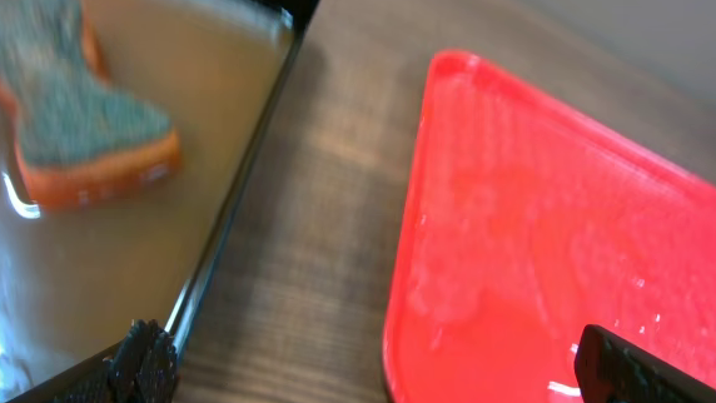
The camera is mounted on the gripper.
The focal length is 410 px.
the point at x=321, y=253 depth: 19.9 centimeters.
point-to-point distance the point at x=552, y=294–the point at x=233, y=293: 18.4 centimeters.
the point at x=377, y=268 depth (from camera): 20.6 centimeters.
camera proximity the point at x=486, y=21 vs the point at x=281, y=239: The point at x=281, y=239.
